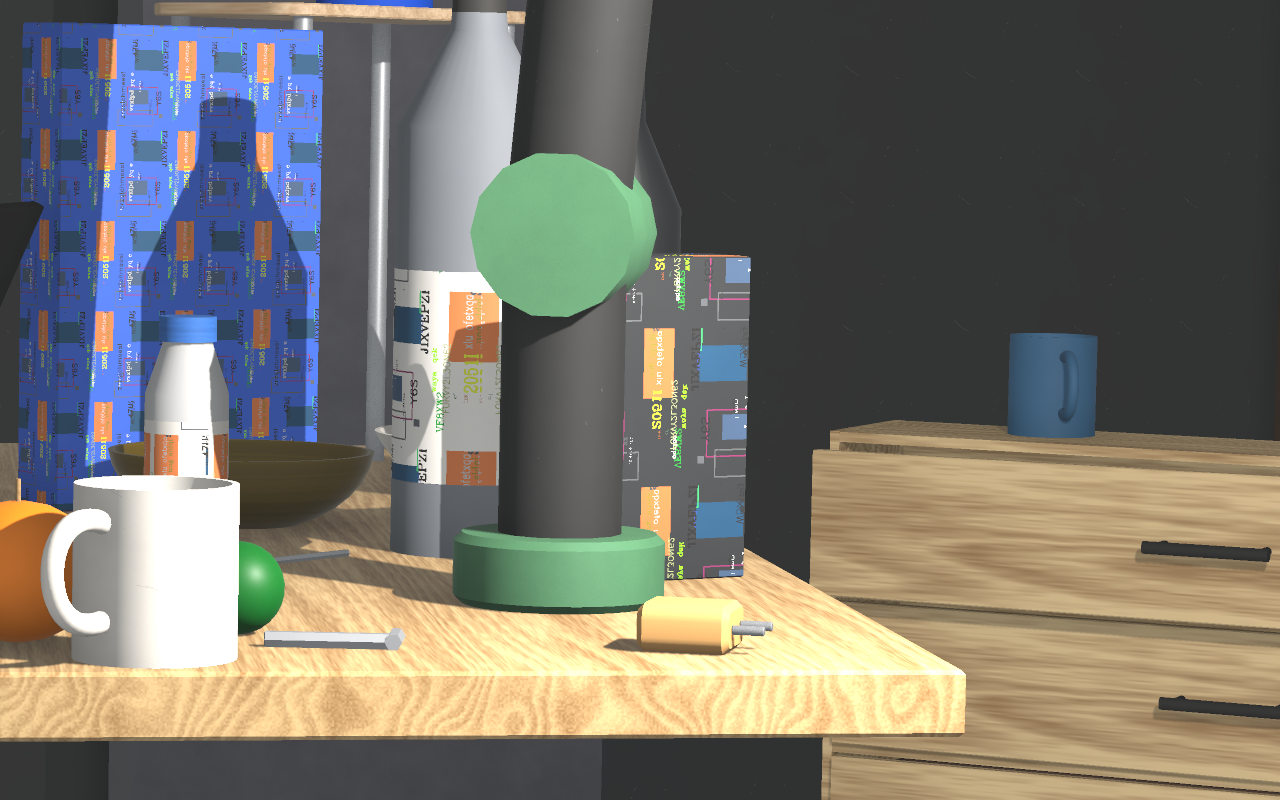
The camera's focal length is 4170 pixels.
Q1. What's the difference between how far the box near [164, 227] is and how far the hex key near [335, 639] is from the camera, in m?
A1. 0.61 m

Q2. Point [1068, 291] or the bottle near [449, 287], which one's closer?
A2. the bottle near [449, 287]

Q3. Checking: how far is point [361, 768] from my camera right now, in m?
A3. 4.89 m

Q4. Report the point-to-point distance between the bottle near [449, 287] and point [745, 739]. [m]
A4. 3.61 m

Q5. Between point [572, 374] and point [754, 407], which is at greater depth?
A5. point [754, 407]

Q6. What is the distance between point [1068, 291] and the hex key near [335, 639], measured point to point, in m?
A6. 4.13 m

